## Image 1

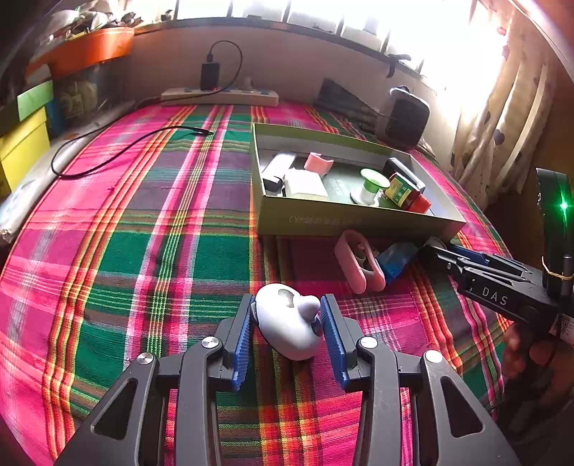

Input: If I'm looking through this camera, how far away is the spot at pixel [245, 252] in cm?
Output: About 15.2 cm.
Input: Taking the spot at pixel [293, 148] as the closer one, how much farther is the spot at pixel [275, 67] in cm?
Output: About 16.1 cm.
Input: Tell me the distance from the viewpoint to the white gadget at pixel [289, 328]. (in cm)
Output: About 9.9 cm.
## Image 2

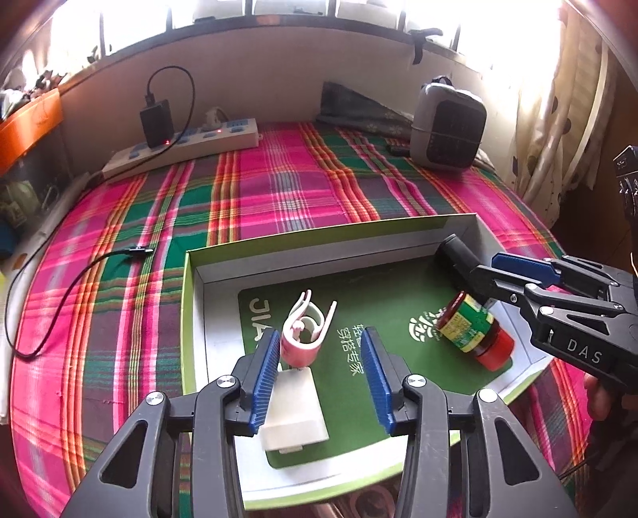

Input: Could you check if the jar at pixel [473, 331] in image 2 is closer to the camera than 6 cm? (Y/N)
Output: N.
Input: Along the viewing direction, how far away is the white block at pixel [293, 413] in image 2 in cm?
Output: About 10.2 cm.
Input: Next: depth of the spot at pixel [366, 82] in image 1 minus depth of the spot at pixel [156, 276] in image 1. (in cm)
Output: About 33.2 cm.
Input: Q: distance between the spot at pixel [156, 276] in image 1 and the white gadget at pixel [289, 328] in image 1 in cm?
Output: About 9.2 cm.
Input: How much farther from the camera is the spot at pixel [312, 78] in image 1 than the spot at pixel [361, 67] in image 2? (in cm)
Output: 12.2 cm.
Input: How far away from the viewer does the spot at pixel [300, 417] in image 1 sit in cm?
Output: About 9.0 cm.
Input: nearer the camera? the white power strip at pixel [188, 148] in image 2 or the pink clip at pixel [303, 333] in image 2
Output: The pink clip.
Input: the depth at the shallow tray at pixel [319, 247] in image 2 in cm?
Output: About 16.9 cm.
